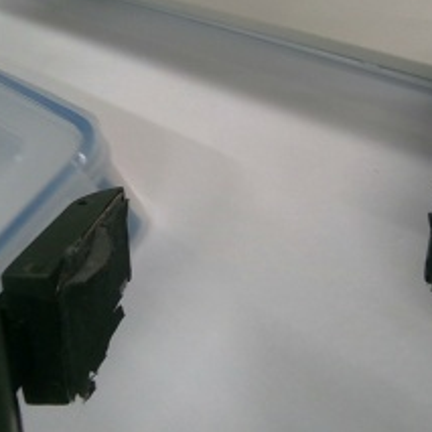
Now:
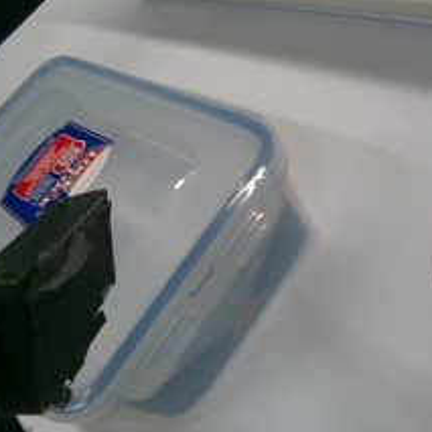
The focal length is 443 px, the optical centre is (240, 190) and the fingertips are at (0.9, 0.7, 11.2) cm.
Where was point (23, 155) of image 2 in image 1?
out of view
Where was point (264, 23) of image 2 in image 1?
[138, 21]
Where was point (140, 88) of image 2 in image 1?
out of view
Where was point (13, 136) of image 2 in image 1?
out of view
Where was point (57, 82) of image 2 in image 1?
out of view
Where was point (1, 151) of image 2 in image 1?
out of view
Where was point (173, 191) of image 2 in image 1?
out of view
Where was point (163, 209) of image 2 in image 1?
out of view
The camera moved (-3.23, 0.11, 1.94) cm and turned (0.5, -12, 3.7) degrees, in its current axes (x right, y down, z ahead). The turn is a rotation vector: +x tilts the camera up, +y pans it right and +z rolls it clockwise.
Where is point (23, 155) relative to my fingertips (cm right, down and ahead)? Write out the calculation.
Match in image 1: out of view, so can't triangulate
Depth by eye ≈ 22.1 cm
Right of the camera = (x - centre x) × depth / focal length = (23 - 240) × 22.1 / 443 = -10.8 cm
Down from the camera = (y - centre y) × depth / focal length = (155 - 190) × 22.1 / 443 = -1.7 cm
Offset = (right, down, depth) - fingertips = (-10.8, -1.7, 22.1) - (0.9, 0.7, 11.2) = (-11.7, -2.4, 10.9) cm
Between the fingers? no
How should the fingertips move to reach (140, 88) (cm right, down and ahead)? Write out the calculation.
Match in image 1: out of view, so can't triangulate
Depth by eye ≈ 20.7 cm
Right of the camera = (x - centre x) × depth / focal length = (140 - 240) × 20.7 / 443 = -4.7 cm
Down from the camera = (y - centre y) × depth / focal length = (88 - 190) × 20.7 / 443 = -4.8 cm
Offset = (right, down, depth) - fingertips = (-4.7, -4.8, 20.7) - (0.9, 0.7, 11.2) = (-5.6, -5.5, 9.5) cm
Between the fingers? no
